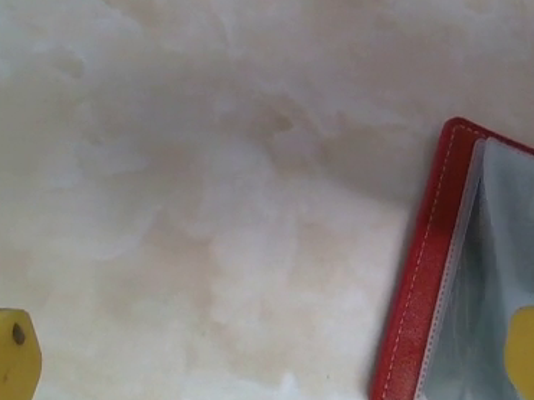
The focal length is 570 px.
lateral correction for the small red folding card holder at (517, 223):
right: 3 inches
jaw tips to the small red folding card holder forward along the gripper's axis:
4 inches
